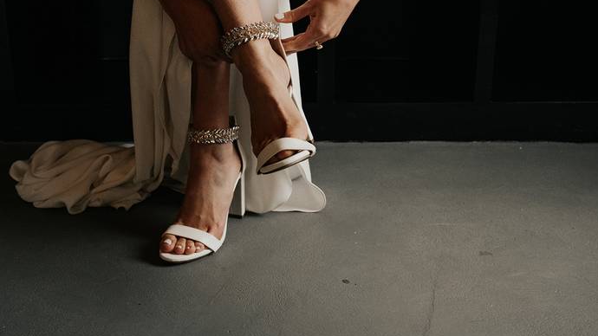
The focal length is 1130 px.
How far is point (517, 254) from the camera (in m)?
2.075
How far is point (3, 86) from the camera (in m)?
2.488
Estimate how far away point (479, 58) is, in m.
2.503
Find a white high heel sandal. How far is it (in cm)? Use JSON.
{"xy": [280, 142], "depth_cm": 192.4}
